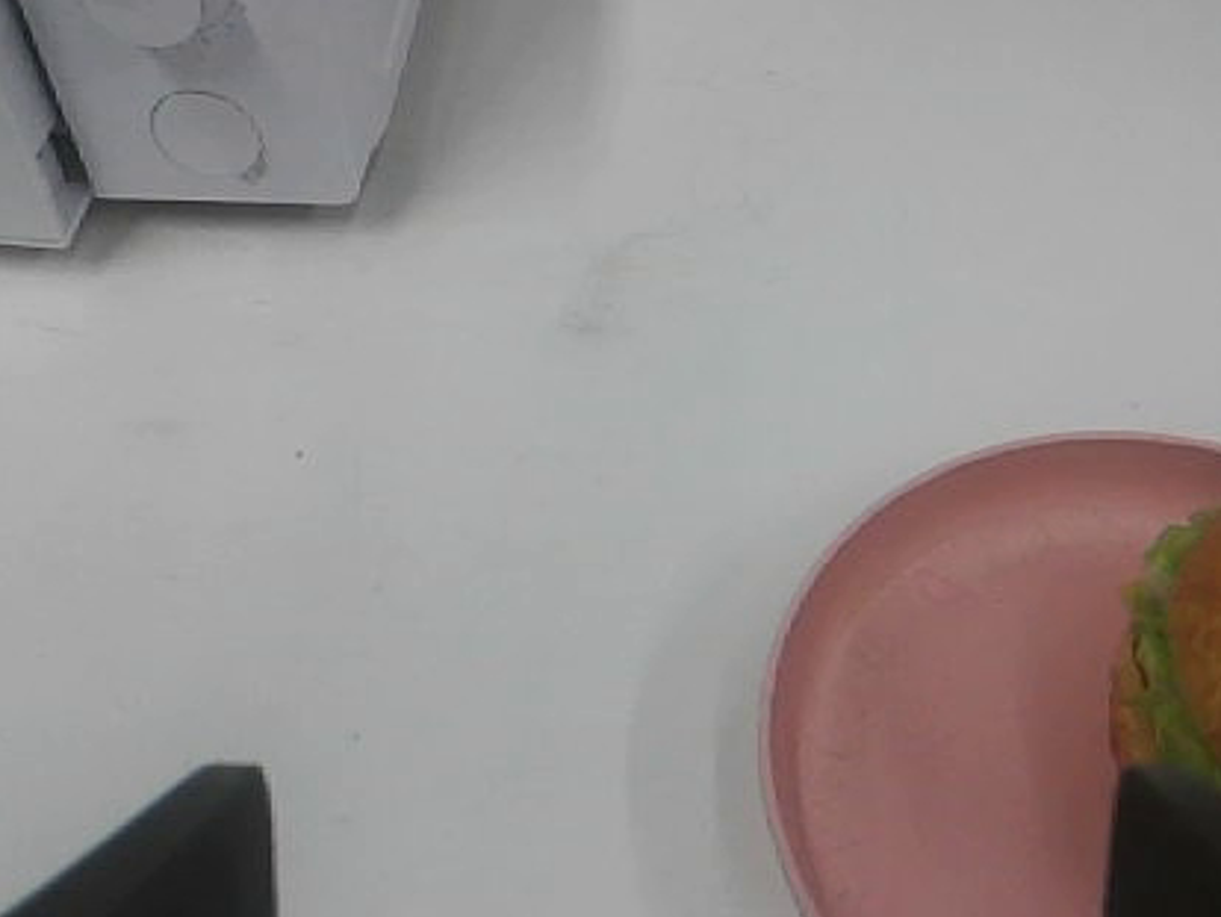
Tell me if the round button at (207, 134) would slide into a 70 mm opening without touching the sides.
yes
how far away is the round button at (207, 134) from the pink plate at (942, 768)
316 mm
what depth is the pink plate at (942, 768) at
379 mm
